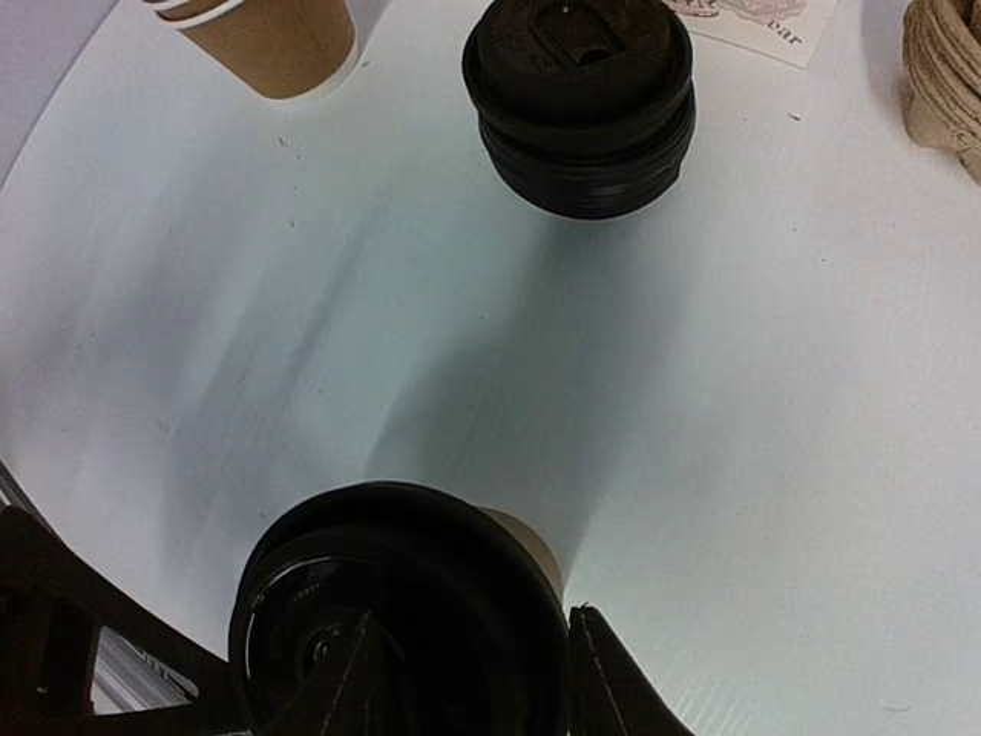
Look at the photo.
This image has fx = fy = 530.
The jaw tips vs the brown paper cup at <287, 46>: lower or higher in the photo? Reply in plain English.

In the photo, the jaw tips appear lower than the brown paper cup at <287, 46>.

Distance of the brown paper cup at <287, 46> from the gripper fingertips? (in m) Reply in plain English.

Something like 0.250 meters.

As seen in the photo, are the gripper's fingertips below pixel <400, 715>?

No.

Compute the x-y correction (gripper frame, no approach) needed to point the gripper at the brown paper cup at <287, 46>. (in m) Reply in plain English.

It's 0.088 meters left and 0.133 meters up.

